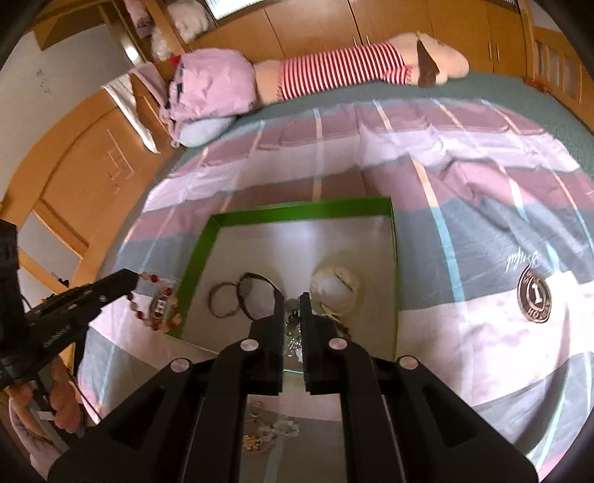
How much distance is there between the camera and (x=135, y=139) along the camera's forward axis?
2.094ft

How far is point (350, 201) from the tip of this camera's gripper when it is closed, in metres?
0.187

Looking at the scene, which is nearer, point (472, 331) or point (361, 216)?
point (472, 331)

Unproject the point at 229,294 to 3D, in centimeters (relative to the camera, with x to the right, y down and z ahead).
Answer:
(-10.0, 8.0, 33.9)

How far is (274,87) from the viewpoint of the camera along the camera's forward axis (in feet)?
2.509

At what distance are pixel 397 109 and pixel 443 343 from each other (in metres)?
0.598

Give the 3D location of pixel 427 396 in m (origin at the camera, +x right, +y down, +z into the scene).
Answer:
(0.043, 0.050, 0.052)

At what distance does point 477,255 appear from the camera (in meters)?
0.237

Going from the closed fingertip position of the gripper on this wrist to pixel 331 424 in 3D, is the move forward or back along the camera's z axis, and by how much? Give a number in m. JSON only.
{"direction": "forward", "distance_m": 0.061}

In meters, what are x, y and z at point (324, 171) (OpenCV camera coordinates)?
(0.063, -0.145, 0.447)

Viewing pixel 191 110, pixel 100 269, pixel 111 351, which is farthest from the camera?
pixel 191 110

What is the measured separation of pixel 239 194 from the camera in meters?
0.495

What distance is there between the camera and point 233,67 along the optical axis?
2.245 ft

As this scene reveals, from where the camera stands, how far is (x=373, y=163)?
1.318ft

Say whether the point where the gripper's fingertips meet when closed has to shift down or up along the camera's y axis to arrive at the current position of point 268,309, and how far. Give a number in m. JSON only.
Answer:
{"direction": "down", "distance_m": 0.055}

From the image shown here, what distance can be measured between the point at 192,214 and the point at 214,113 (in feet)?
1.419

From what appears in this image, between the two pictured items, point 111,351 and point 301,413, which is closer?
point 301,413

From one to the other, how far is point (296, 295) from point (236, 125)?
0.769 metres

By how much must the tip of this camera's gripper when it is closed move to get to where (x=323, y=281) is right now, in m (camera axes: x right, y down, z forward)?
(0.039, 0.015, 0.171)

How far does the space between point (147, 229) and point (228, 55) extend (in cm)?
82.8

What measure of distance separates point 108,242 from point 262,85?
0.809 metres

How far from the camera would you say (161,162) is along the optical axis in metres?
0.765

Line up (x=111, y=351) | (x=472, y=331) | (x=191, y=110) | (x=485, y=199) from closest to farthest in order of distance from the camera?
(x=472, y=331) < (x=485, y=199) < (x=111, y=351) < (x=191, y=110)

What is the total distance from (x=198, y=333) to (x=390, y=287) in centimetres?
28.1

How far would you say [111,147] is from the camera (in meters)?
0.546

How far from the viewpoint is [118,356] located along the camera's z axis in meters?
0.334

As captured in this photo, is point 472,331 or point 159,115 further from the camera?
point 159,115
